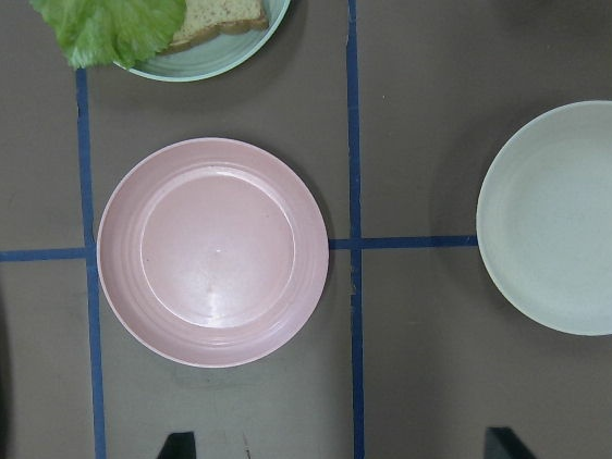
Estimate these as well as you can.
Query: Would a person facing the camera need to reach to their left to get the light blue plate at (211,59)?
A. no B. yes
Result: A. no
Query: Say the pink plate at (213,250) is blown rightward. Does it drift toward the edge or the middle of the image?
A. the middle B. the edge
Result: A. the middle
